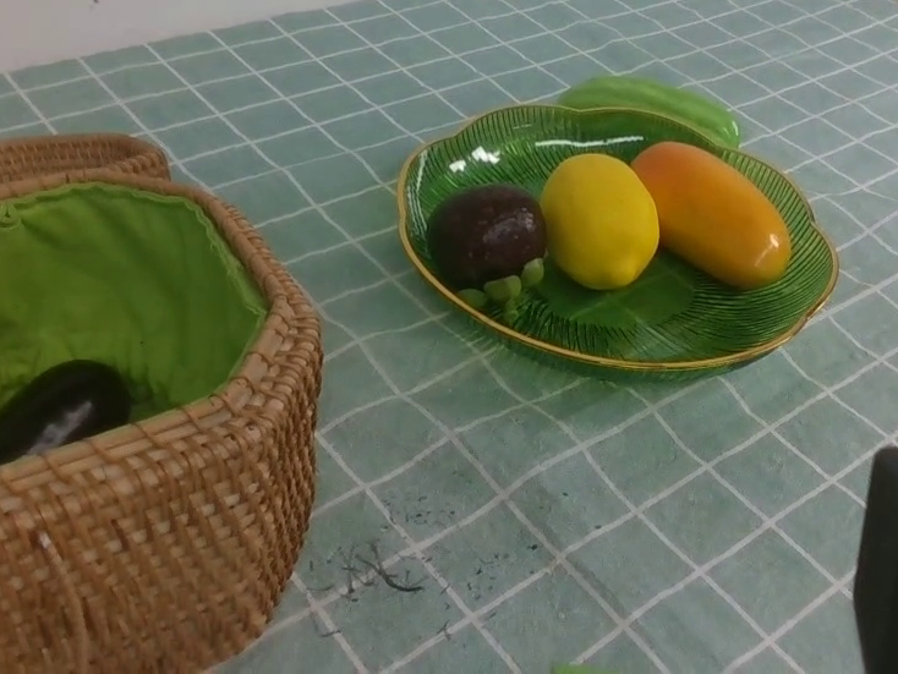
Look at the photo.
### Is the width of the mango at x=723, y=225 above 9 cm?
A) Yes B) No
B

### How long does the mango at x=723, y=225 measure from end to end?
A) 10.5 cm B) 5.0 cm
A

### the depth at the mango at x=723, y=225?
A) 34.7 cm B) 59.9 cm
B

